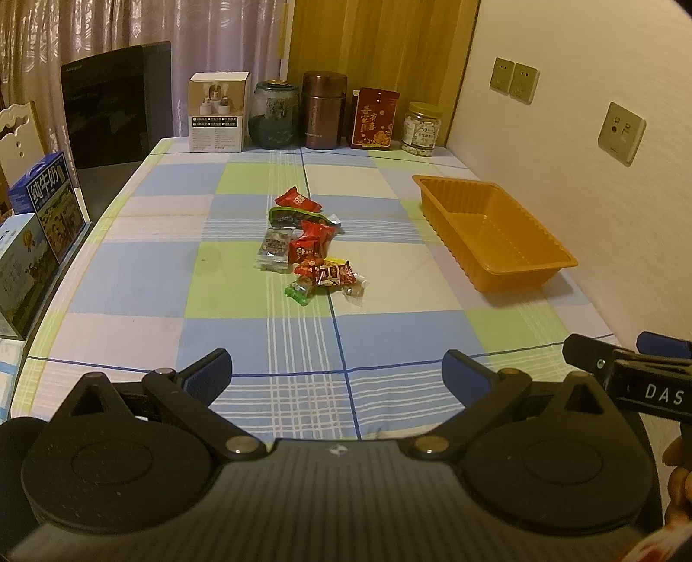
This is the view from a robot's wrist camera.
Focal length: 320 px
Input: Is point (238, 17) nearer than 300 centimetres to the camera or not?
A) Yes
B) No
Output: A
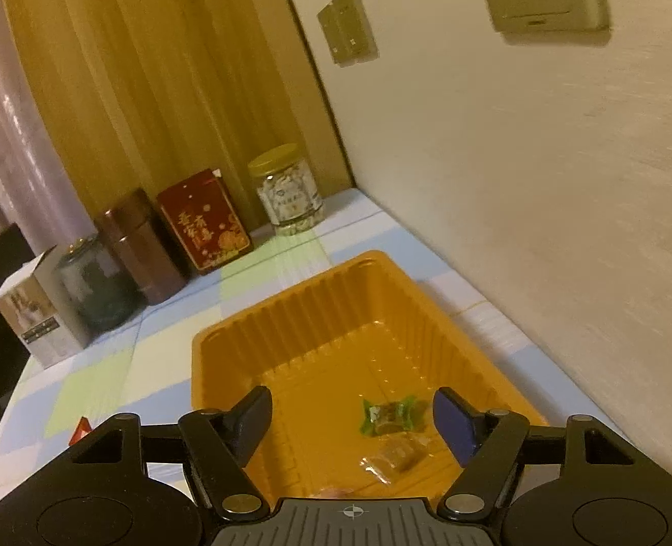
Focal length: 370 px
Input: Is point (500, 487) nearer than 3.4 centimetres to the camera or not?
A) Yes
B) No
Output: B
